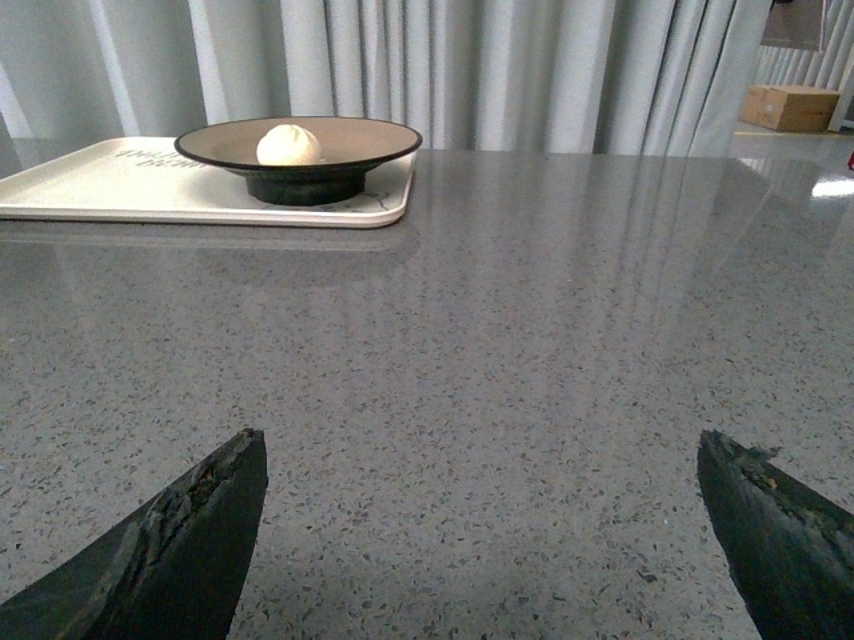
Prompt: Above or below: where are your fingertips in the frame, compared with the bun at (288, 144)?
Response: Below.

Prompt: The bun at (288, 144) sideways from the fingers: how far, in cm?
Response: 13.1 cm to the left.

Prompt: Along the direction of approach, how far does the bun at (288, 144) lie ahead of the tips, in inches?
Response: 15.9 in.

